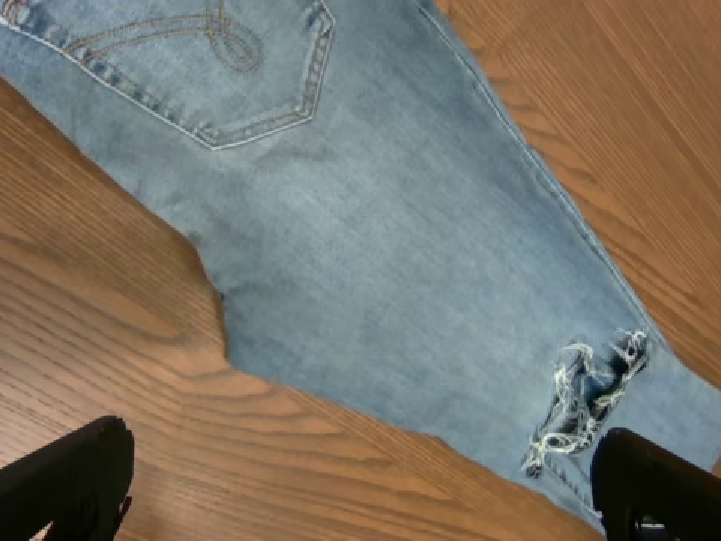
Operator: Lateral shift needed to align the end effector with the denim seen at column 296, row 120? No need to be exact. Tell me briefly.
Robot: Something like 4 cm left.
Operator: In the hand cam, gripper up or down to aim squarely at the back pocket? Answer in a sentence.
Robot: Camera frame says up.
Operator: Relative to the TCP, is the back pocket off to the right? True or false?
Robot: false
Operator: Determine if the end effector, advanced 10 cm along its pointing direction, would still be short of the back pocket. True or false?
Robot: true
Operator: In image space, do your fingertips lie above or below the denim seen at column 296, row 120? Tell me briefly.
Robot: The fingertips appear below the denim seen at column 296, row 120 in the picture.
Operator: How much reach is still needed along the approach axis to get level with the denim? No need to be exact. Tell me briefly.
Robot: Roughly 25 cm ahead of the tips.
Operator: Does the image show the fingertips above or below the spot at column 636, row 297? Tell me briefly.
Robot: In the image, the fingertips are below the spot at column 636, row 297.
